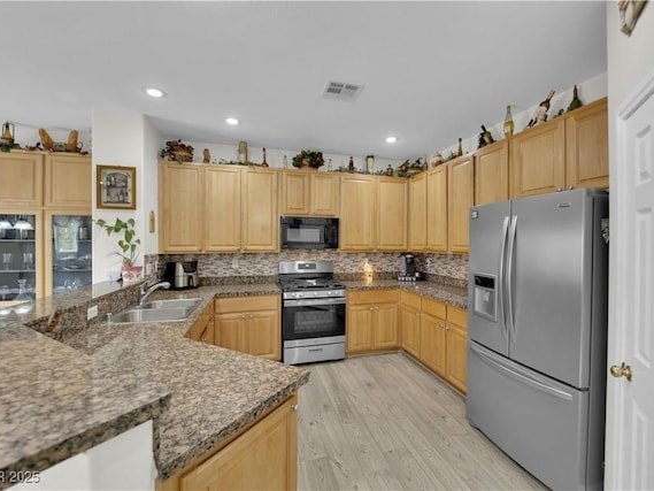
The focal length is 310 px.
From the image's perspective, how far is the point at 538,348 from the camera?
5.71 ft

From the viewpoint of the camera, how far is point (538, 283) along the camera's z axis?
1.74m

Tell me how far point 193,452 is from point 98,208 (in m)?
2.90

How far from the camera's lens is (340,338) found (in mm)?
3615

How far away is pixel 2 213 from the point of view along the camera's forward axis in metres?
3.21

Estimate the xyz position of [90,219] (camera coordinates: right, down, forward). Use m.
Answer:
(-2.47, -0.28, 3.37)

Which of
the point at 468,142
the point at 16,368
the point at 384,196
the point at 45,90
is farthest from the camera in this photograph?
the point at 384,196

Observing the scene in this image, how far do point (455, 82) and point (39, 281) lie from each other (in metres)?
4.27

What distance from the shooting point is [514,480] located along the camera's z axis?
5.83ft

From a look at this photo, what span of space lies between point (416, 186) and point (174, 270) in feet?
9.96

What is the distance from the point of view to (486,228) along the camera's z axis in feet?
7.11

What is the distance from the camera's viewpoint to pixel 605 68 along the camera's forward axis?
6.36 feet

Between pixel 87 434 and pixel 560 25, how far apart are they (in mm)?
2475

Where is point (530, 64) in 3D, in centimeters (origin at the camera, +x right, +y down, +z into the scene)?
(134, -119, 196)

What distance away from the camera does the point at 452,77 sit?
2162 mm

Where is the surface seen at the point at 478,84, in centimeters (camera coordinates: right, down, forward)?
(114, -120, 224)

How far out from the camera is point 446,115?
281cm

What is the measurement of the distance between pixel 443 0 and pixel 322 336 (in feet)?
10.2

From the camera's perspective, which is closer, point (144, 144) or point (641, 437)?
point (641, 437)

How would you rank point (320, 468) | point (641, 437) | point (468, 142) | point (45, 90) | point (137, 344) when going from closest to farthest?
point (641, 437) < point (137, 344) < point (320, 468) < point (45, 90) < point (468, 142)

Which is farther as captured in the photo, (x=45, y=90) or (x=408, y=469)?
(x=45, y=90)

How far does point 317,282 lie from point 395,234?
1.23 m

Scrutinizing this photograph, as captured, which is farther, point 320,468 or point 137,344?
point 320,468
